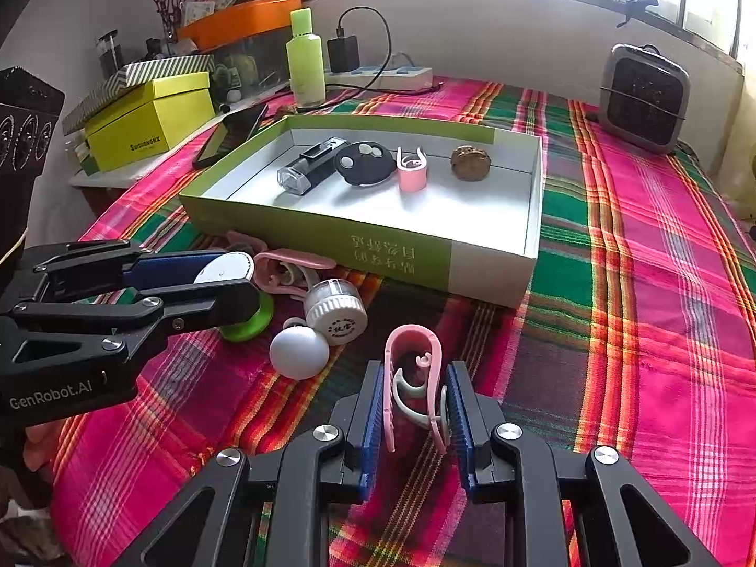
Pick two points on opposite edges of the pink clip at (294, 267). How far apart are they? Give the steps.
Physical size ≈ 2.3 cm
Edges: (291, 294), (296, 251)
Apparent size = √((296 - 291)² + (294 - 251)²) = 43 px
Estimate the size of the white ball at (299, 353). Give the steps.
Physical size ≈ 2.5 cm
Edges: (272, 339), (325, 366)
Apparent size = √((325 - 272)² + (366 - 339)²) = 59 px
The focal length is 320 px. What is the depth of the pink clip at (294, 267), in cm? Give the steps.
Depth = focal length · physical size / apparent size = 320 · 2.3 / 43 = 17.1 cm
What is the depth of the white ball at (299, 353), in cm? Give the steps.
Depth = focal length · physical size / apparent size = 320 · 2.5 / 59 = 13.6 cm
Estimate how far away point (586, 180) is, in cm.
24.0
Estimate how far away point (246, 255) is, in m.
0.14
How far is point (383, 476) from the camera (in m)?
0.11
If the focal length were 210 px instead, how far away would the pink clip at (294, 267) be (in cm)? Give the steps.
Depth = focal length · physical size / apparent size = 210 · 2.3 / 43 = 11.2 cm
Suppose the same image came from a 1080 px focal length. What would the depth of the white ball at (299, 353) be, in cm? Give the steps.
Depth = focal length · physical size / apparent size = 1080 · 2.5 / 59 = 45.8 cm
